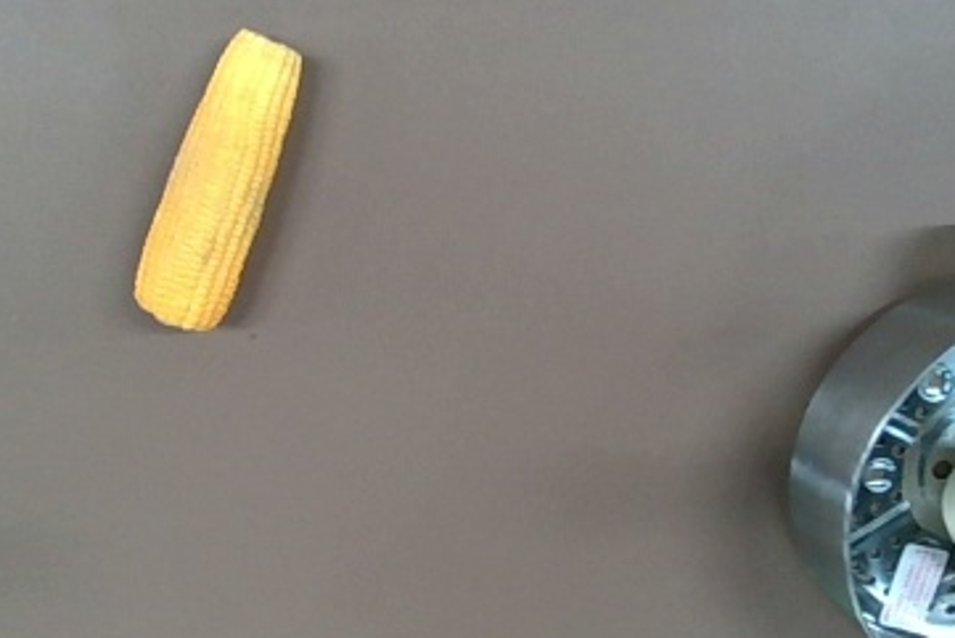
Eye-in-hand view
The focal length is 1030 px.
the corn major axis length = 15.2 cm
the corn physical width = 4.8 cm
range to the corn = 51.7 cm
